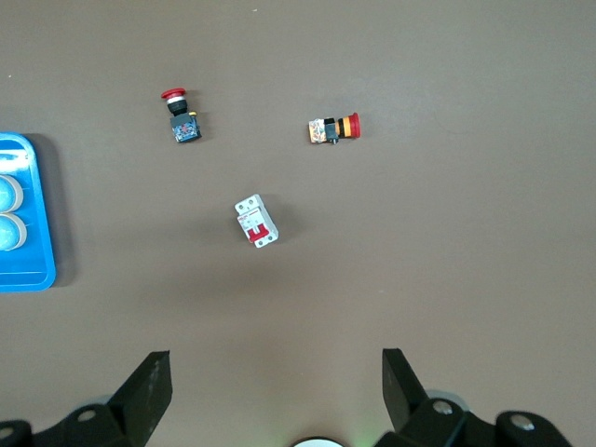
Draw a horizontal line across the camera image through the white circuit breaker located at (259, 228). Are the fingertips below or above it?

below

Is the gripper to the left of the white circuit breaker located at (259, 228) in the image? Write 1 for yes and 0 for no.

0

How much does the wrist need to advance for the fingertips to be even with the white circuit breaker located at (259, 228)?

~380 millimetres

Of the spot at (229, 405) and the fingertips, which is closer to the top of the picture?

the fingertips

